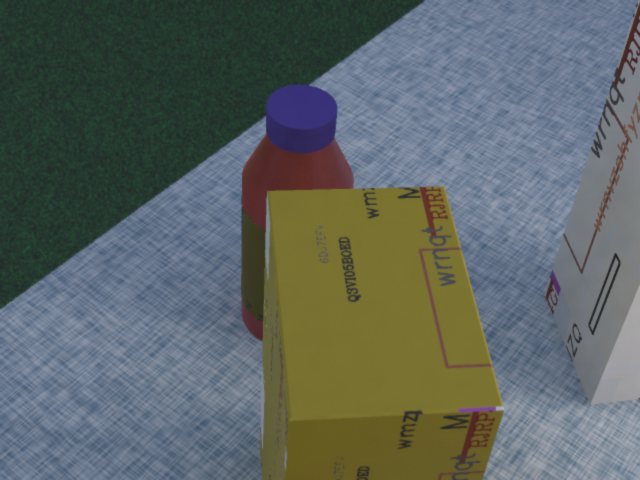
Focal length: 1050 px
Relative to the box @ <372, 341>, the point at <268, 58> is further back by 72 inches.
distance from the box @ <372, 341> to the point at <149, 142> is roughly 66 inches
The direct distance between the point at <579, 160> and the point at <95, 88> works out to 61 inches.
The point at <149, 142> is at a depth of 77 inches.
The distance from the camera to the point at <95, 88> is 81 inches.
